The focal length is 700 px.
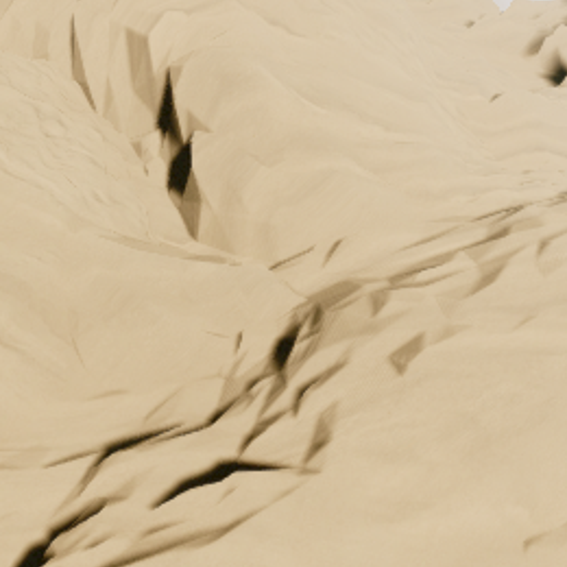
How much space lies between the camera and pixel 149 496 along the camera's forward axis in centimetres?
1088

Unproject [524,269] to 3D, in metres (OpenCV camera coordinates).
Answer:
(3.92, -0.23, 10.84)

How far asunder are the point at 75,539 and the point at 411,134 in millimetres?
10079

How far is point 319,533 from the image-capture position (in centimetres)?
981

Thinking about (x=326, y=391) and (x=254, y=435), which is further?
(x=254, y=435)

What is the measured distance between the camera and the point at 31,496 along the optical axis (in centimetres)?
1206

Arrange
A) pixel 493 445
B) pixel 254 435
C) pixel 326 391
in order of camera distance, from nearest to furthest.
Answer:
pixel 493 445 → pixel 326 391 → pixel 254 435

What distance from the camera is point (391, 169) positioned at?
47.7 ft

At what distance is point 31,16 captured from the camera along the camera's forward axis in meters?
19.7

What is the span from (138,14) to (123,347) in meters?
7.42

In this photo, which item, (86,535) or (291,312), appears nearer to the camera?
(86,535)

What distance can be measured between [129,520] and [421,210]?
7.95 metres

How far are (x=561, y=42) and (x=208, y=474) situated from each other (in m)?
18.6

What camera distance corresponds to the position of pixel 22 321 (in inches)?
550

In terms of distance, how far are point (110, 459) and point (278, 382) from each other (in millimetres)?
2994

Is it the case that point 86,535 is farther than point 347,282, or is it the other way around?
point 347,282

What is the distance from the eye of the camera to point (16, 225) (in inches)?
570

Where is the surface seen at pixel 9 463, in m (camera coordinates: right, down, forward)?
(-4.68, 3.17, 12.92)

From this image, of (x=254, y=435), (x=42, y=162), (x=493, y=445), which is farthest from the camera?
(x=42, y=162)

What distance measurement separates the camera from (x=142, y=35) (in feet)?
51.8

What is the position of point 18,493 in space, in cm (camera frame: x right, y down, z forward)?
(-428, 350, 1218)

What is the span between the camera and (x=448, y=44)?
23.0 metres

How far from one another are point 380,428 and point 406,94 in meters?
8.77
